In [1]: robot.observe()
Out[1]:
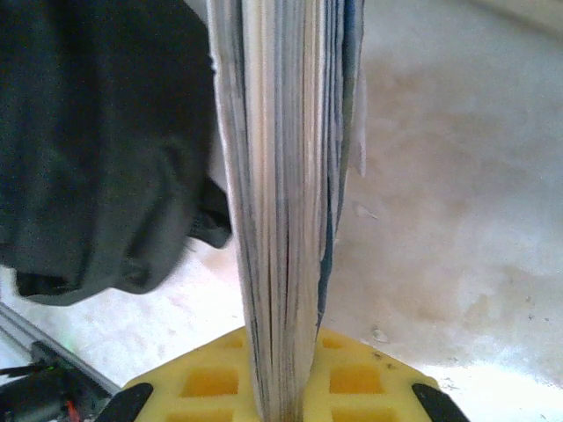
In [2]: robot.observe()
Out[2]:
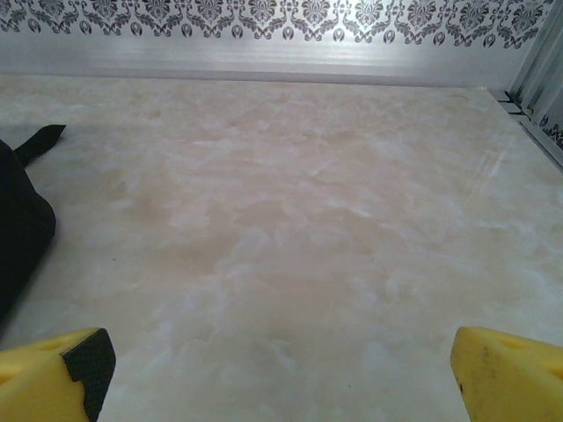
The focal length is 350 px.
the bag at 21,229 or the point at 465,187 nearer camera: The bag at 21,229.
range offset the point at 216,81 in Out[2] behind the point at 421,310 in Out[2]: 20.3 cm.
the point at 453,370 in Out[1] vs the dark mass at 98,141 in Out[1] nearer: The point at 453,370 in Out[1].
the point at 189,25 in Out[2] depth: 39.9 cm.
